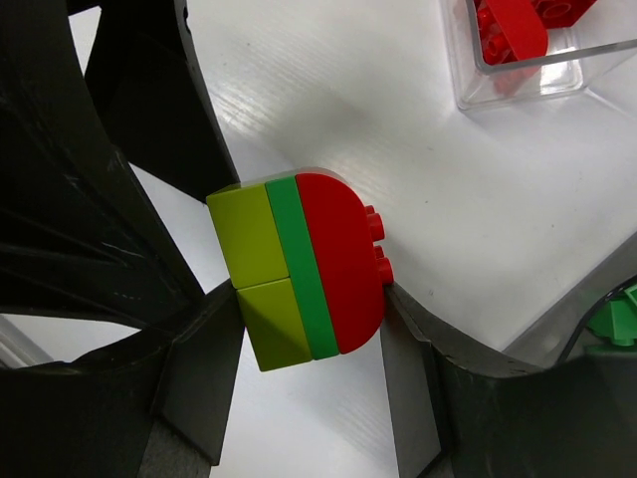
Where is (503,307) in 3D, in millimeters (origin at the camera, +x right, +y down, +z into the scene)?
(104, 42, 230)

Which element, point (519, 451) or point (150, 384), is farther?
point (150, 384)

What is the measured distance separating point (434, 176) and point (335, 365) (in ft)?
0.433

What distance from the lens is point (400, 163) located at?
239 millimetres

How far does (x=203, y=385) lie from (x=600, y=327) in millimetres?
200

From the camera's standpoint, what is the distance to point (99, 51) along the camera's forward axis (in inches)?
5.48

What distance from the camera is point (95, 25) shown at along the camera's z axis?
0.878 ft

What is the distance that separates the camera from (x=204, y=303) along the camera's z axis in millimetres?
113

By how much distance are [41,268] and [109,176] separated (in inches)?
1.54

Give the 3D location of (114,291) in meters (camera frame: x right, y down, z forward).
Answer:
(-0.061, 0.016, 0.111)

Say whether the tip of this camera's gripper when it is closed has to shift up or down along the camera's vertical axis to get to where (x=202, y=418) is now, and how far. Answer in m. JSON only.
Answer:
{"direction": "down", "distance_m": 0.027}

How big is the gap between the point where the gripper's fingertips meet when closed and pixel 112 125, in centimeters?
10.2

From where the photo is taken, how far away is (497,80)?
21.2cm

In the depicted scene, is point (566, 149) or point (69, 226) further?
point (566, 149)

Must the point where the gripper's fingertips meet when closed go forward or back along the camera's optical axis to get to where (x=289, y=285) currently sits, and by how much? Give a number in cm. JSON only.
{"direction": "back", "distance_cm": 2.2}

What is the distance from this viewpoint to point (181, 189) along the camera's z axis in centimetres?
17.5

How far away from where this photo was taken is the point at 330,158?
246 mm

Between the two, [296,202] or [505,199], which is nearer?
[296,202]

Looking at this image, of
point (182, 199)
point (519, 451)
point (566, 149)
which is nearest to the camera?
point (519, 451)

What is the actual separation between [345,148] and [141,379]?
0.654ft

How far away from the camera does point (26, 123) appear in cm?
7.9

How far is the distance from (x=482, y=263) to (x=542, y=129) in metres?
0.086

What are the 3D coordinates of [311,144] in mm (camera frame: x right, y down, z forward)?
(-10, -58, 247)

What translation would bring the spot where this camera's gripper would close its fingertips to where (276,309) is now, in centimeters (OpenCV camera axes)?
(-1.1, 0.5, -2.1)

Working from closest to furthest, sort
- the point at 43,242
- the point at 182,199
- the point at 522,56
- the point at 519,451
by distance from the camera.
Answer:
the point at 519,451, the point at 43,242, the point at 522,56, the point at 182,199

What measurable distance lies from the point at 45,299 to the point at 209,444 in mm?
61

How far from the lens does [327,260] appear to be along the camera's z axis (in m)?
0.126
